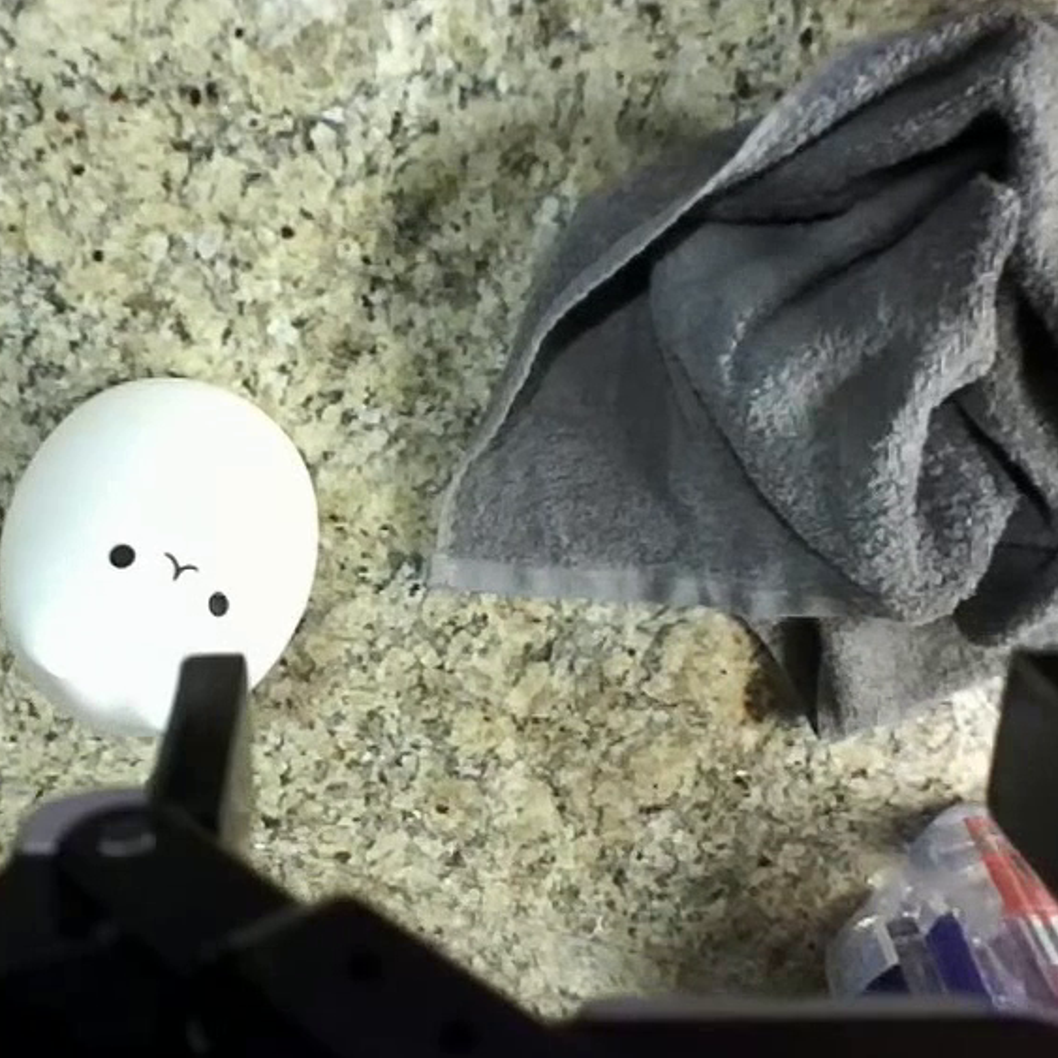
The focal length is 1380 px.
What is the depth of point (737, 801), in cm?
66.5
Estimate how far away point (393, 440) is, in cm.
57.3
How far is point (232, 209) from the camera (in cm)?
52.7
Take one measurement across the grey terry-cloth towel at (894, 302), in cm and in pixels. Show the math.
Physical span ≈ 25.9 cm
Edge pixels: (755, 630), (1017, 13)
Apparent span = √((1017 - 755)² + (630 - 13)²) = 670 px
